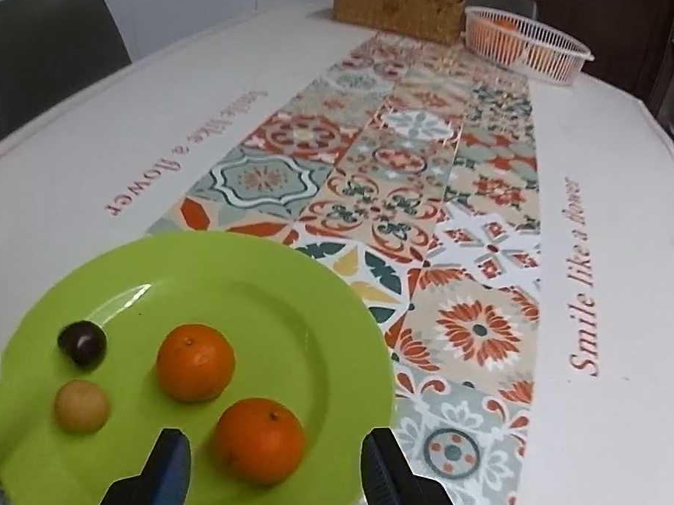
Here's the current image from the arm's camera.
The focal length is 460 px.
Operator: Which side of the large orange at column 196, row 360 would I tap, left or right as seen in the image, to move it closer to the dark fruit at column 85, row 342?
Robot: right
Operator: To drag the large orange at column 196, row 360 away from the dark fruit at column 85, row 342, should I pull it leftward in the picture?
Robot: no
